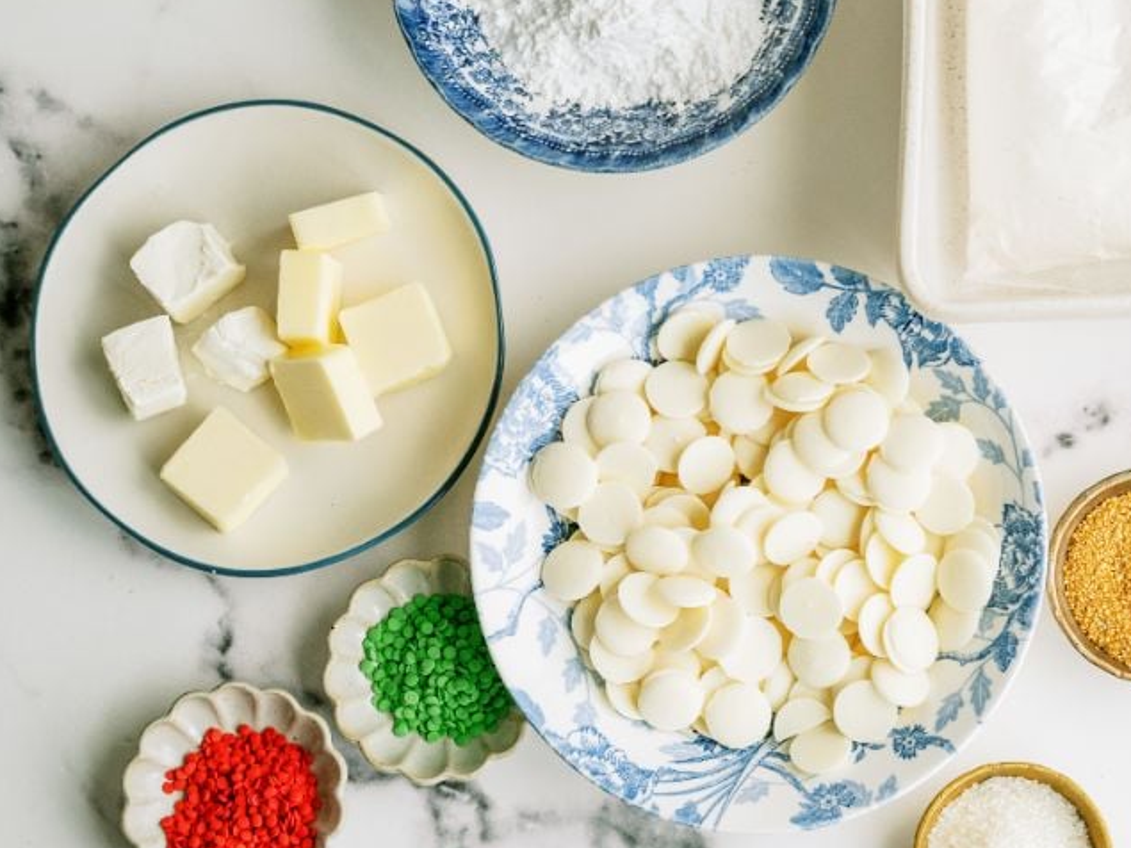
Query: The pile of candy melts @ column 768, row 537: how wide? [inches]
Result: 6.8 in
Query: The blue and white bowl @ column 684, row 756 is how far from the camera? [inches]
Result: 27.8 in
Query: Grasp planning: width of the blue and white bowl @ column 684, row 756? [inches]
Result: 8.7 in
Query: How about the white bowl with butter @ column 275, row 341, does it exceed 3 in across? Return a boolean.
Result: true
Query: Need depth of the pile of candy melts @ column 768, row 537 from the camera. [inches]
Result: 27.6 in
